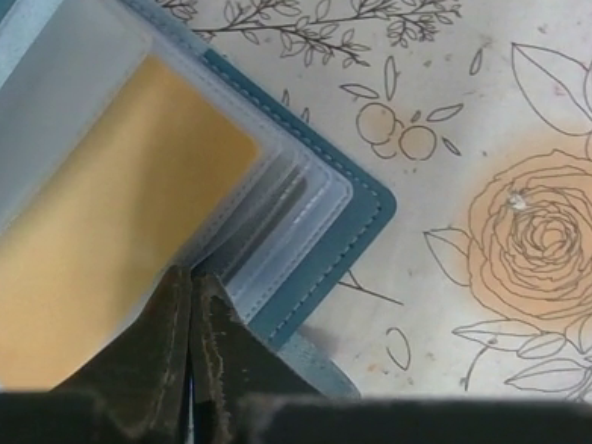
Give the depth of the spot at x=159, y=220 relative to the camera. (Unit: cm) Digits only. 14.3
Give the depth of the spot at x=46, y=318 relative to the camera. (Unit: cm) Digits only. 14.9
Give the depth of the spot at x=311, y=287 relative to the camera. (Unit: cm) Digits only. 16.0
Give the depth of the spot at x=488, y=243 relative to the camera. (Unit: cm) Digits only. 16.0
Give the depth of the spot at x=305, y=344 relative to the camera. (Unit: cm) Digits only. 16.5
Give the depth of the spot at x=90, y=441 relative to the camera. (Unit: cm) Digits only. 3.2
